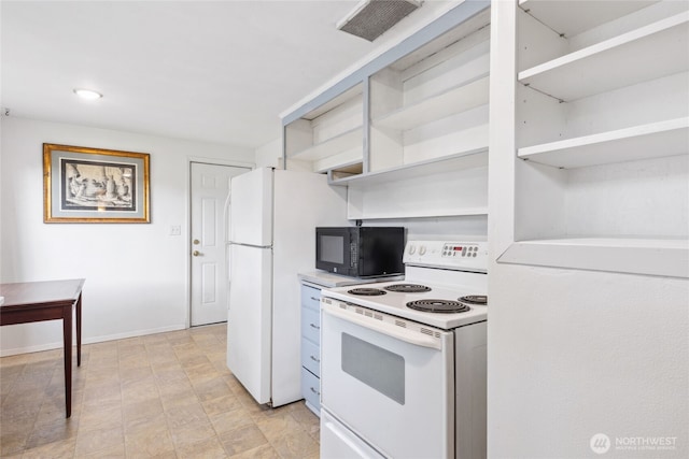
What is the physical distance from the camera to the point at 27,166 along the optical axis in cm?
338

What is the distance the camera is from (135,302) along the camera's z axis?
12.8 feet

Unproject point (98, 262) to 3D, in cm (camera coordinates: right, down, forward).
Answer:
(-256, 35, 370)

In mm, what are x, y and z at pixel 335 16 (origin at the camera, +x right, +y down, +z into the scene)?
(-45, -1046, 1744)

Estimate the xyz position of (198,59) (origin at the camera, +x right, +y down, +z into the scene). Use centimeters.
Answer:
(-89, -104, 217)

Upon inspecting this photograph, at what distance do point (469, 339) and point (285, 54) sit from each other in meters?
1.85

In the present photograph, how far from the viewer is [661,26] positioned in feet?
2.58

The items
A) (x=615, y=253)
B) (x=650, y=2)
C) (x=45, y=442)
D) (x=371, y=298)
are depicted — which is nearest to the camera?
(x=615, y=253)

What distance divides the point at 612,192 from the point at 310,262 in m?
1.84

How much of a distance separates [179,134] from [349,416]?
3.52m

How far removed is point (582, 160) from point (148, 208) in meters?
4.05

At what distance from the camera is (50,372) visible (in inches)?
117

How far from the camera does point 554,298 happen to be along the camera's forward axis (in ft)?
3.08

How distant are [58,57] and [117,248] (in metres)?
2.18

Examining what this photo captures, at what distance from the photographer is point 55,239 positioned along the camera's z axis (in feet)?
11.5

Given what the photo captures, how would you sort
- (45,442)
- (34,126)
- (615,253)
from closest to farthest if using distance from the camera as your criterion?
1. (615,253)
2. (45,442)
3. (34,126)

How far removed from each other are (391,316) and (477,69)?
132cm

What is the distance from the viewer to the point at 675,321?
75cm

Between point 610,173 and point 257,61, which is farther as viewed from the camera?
point 257,61

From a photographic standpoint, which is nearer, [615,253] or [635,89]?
[615,253]

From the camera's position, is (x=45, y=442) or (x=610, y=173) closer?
(x=610, y=173)

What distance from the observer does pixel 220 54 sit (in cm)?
211

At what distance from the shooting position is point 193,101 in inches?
114
